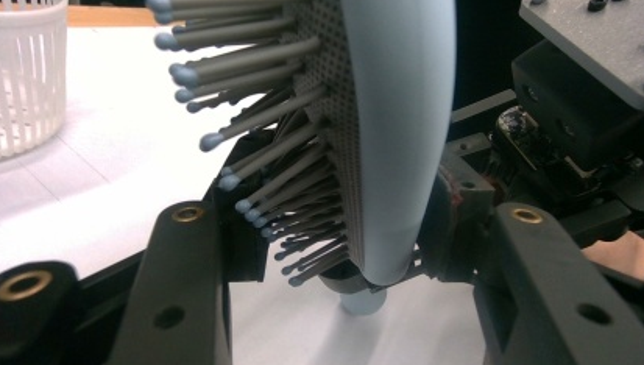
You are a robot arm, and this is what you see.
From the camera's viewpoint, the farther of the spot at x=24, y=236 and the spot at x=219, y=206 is the spot at x=24, y=236.
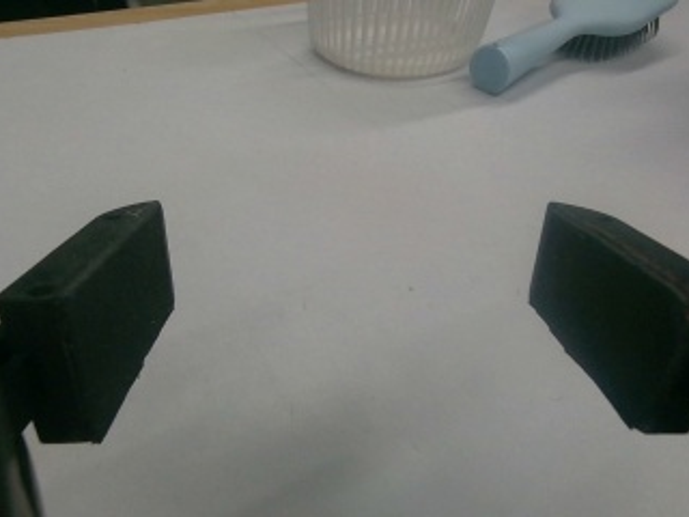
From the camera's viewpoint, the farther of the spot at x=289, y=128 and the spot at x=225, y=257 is the spot at x=289, y=128.
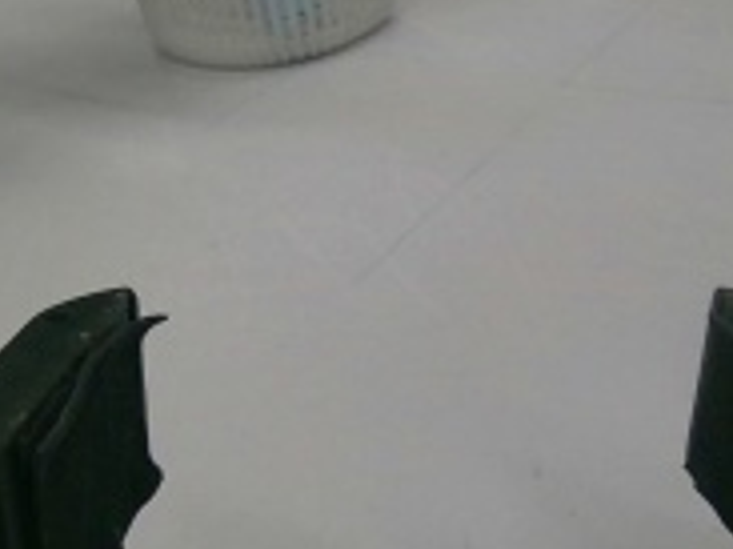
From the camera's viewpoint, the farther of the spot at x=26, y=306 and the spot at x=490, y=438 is the spot at x=26, y=306.
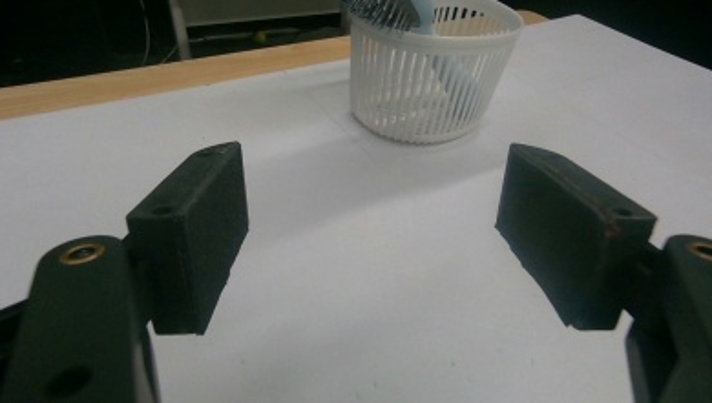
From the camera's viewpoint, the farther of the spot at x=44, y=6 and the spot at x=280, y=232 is the spot at x=44, y=6.
